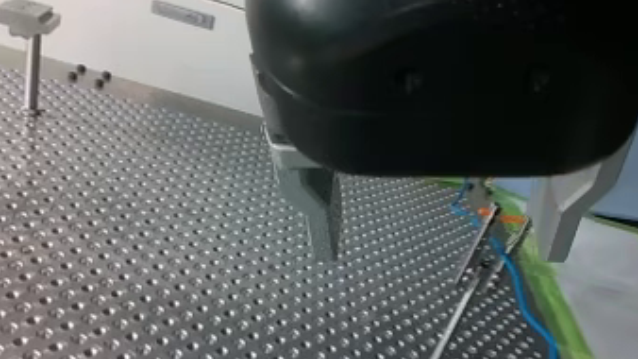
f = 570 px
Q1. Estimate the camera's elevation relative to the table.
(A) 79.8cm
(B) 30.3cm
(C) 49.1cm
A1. B

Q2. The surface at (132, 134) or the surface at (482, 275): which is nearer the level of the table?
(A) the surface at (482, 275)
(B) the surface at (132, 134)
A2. B

